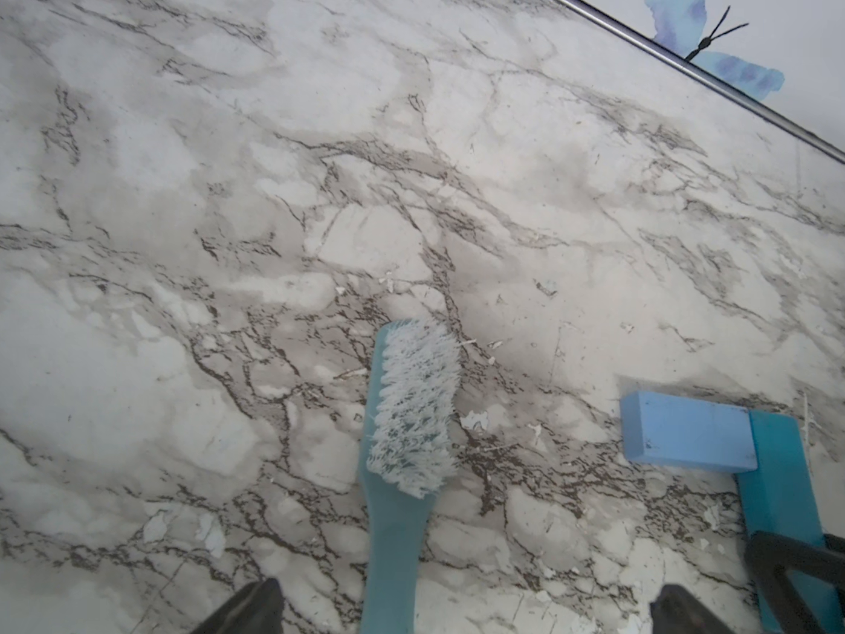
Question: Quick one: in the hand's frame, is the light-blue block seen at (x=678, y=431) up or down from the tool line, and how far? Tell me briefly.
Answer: It's 0.8 in down in the gripper's frame.

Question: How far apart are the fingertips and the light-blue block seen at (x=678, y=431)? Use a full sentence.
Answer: The light-blue block seen at (x=678, y=431) is located 5.4 in from the end effector's fingertips.

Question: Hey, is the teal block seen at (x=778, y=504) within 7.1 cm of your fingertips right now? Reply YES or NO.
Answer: NO

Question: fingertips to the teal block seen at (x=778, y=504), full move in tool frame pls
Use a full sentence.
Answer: It's 5.6 in right, 1.8 in down and 3.0 in forward in the gripper's frame.

